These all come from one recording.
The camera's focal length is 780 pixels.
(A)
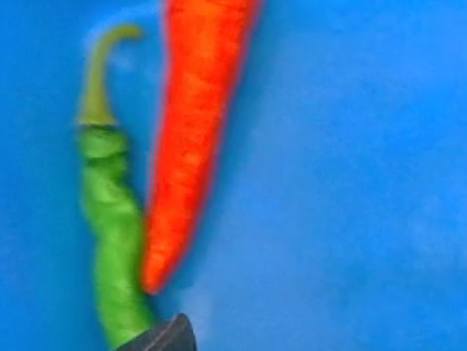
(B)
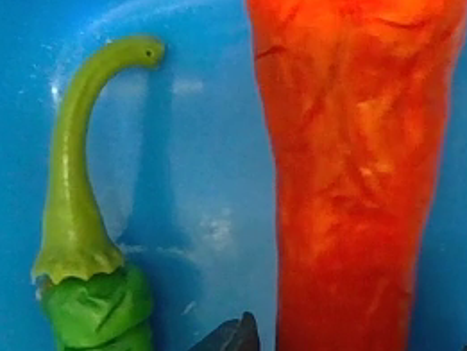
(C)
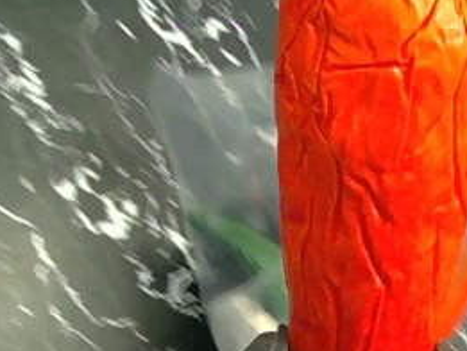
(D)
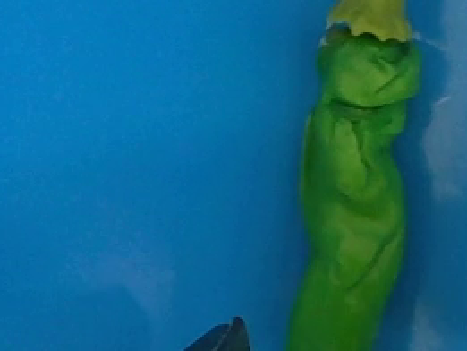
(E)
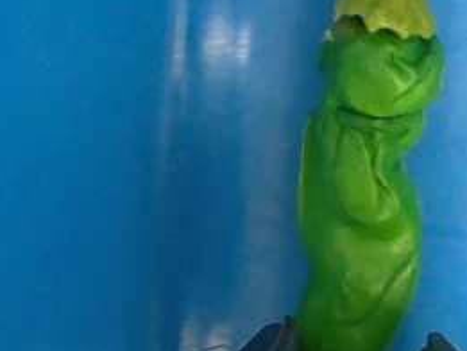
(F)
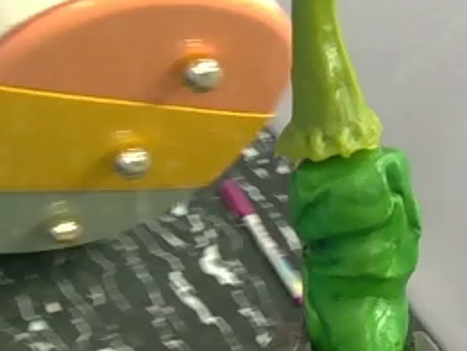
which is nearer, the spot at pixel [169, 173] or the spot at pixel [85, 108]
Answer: spot at pixel [85, 108]
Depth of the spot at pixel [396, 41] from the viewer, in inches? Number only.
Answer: 33.5
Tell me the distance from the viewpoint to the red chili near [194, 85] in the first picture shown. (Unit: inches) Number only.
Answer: 12.7
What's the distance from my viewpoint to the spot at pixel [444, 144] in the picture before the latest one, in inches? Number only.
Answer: 5.9
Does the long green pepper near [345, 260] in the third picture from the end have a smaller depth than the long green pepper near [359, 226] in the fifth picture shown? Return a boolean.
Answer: False
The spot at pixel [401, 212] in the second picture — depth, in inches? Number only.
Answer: 4.7
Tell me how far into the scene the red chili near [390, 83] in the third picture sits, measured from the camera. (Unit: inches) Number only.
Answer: 4.3
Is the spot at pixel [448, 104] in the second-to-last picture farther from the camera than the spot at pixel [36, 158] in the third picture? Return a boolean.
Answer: False
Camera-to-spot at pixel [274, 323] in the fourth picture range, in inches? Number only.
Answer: 6.8
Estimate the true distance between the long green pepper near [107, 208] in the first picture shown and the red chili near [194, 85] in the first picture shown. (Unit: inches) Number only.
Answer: 2.6
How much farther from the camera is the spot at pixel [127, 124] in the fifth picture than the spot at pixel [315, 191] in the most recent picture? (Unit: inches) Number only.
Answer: 0.8
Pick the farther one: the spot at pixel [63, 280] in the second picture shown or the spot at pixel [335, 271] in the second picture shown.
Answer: spot at pixel [63, 280] in the second picture shown
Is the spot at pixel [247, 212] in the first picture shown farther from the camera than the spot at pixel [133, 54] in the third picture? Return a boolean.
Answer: False
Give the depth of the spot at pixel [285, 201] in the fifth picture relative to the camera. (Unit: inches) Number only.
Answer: 6.2
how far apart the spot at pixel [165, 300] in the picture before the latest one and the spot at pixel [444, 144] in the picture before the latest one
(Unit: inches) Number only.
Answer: 2.6
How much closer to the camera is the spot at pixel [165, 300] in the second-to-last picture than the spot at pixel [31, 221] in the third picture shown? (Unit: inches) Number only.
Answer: 9.0
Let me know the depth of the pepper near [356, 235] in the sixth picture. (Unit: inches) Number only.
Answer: 4.9
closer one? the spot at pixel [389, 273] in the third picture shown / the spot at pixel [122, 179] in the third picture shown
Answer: spot at pixel [389, 273] in the third picture shown
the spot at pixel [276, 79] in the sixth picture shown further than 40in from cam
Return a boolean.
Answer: False
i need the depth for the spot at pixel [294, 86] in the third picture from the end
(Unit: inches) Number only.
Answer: 6.4
